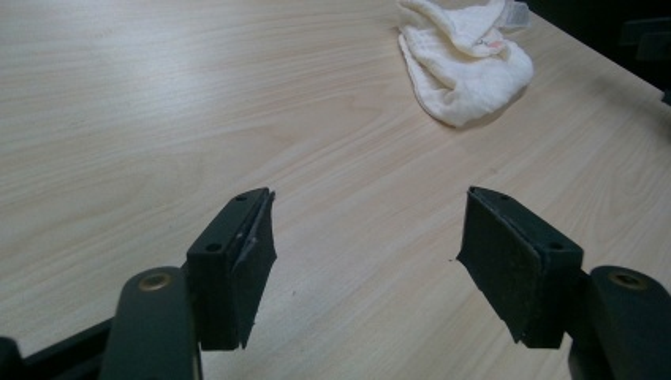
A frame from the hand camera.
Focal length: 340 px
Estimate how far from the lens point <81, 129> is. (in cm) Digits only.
17.9
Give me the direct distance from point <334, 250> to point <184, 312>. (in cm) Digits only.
11.9
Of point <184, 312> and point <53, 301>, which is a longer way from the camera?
point <53, 301>
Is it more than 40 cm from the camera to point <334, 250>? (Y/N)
N
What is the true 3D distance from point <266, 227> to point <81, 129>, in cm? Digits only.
14.8
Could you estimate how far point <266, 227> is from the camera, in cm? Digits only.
9.5
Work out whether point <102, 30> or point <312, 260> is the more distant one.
point <102, 30>
